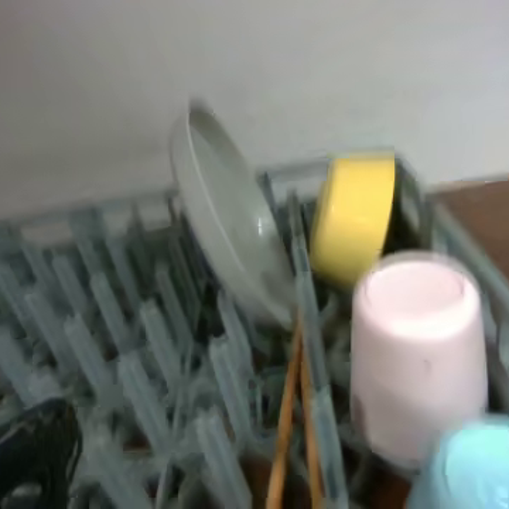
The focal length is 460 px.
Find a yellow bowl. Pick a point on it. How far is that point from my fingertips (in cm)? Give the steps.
Where the fingertips would meet: at (300, 418), depth: about 9.5 cm
Yellow bowl: at (358, 188), depth: about 34.2 cm
Ahead = object depth - fingertip depth = 34.2 - 9.5 = 24.7 cm
Right of the fingertips: about 4.0 cm
Down from the fingertips: about -8.3 cm
Distance = sqrt(ahead^2 + right^2 + down^2) = sqrt(24.7^2 + 4.0^2 + (-8.3)^2) = 26.4 cm
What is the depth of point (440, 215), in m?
0.334
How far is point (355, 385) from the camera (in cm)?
22.9
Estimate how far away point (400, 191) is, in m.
0.432
